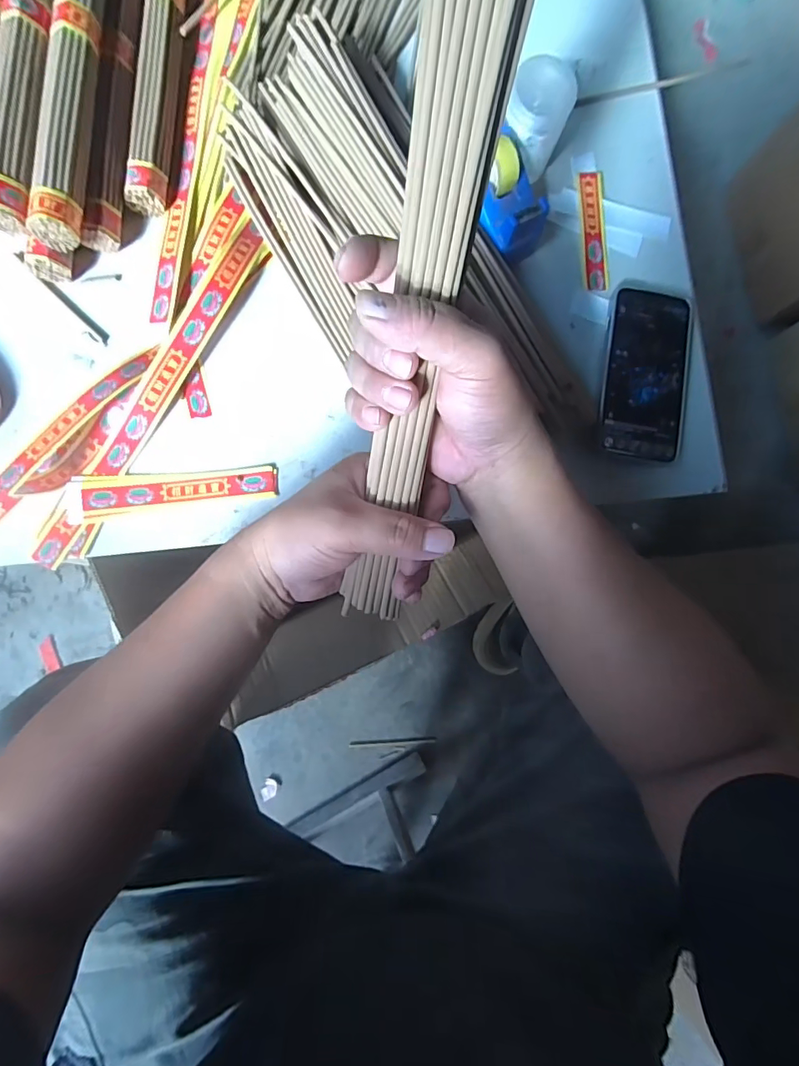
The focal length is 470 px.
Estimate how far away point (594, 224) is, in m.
0.444
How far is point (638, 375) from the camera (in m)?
0.422
